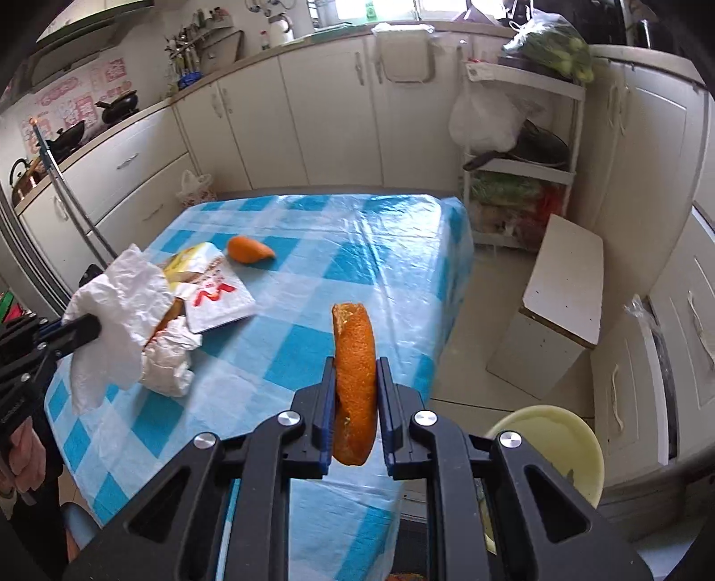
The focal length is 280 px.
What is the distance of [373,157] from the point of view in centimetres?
101.9

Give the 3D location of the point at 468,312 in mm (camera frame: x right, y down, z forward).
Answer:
(313, 35, 736)

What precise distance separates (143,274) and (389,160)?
1.059 meters

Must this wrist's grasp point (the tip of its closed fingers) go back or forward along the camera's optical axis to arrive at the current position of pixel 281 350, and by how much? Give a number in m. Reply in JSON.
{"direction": "forward", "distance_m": 0.090}

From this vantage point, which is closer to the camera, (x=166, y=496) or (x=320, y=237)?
(x=166, y=496)

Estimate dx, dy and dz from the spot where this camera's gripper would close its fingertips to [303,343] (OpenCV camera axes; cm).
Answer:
(-4.6, -0.1, 9.2)

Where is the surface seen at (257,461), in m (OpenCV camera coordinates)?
(-0.026, 0.042, 0.059)

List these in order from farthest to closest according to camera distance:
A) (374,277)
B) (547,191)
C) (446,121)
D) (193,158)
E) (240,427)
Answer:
(193,158), (446,121), (547,191), (374,277), (240,427)

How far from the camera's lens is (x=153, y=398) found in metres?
0.198

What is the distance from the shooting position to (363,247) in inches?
11.31

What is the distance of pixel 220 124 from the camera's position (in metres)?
1.057

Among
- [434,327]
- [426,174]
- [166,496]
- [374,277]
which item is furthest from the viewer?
[426,174]

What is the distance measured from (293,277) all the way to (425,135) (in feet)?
2.906

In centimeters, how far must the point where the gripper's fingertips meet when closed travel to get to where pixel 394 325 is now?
9.3

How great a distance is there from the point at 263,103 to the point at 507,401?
1402 millimetres

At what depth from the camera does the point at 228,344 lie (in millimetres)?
232

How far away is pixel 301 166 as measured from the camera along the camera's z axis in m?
1.163

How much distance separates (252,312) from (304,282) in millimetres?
60

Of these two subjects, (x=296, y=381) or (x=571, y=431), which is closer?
(x=296, y=381)

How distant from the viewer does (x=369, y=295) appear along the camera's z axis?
0.243 meters

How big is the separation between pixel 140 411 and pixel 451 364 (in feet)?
2.086

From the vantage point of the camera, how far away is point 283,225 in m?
0.347

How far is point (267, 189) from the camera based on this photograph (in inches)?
52.34

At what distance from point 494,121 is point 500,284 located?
0.489 metres

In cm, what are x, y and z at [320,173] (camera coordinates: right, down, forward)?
(-17.2, -58.1, 116.8)

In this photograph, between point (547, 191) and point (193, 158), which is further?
point (193, 158)

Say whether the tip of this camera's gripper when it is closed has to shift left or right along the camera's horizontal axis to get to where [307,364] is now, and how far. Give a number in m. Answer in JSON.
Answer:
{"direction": "left", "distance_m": 0.040}
